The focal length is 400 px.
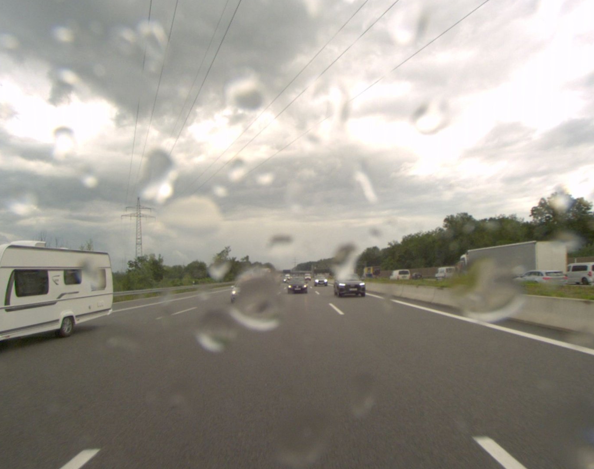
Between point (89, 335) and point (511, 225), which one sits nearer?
point (89, 335)

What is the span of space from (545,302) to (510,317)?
65.1 inches

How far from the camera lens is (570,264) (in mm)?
32096

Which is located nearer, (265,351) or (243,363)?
(243,363)

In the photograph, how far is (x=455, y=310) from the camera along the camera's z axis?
1612cm

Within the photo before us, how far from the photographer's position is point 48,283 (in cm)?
1024

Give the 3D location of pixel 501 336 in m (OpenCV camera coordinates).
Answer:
(5.21, 2.62, 9.87)

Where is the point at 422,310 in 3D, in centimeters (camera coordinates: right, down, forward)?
(541, 332, 1686)

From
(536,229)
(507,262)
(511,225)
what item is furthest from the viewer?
(511,225)

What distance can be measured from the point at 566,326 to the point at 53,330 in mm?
13111

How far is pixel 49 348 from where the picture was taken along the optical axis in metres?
9.74

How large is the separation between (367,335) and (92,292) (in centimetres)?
858

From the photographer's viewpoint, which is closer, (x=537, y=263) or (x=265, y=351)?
(x=265, y=351)

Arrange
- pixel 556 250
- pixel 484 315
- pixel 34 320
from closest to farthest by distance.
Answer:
pixel 34 320
pixel 484 315
pixel 556 250

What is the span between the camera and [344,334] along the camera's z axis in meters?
10.7

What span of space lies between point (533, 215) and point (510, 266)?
3280 cm

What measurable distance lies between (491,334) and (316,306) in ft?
35.5

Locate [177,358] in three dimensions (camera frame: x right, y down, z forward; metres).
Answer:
(-2.50, 2.59, 8.04)

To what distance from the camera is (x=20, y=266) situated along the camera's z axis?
928 centimetres

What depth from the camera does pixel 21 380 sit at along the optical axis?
6.56 m

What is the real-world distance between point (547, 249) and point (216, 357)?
108 ft

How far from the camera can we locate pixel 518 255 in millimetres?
36347

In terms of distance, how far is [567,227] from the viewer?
193ft
